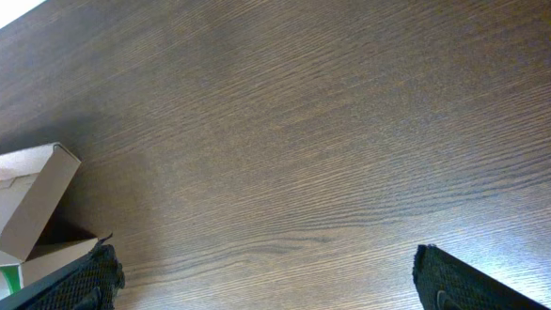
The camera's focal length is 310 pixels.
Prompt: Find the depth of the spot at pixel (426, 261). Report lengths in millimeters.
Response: Roughly 91 millimeters.

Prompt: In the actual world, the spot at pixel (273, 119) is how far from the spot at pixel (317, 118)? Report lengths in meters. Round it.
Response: Roughly 0.05 meters.

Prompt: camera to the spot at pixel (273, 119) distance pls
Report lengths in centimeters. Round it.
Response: Roughly 35 centimeters.

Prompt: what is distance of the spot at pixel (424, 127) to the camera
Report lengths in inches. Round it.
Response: Roughly 12 inches.

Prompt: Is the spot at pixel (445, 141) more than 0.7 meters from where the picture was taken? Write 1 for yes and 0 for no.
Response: 0

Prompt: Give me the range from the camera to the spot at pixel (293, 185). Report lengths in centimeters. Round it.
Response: Roughly 34 centimeters.

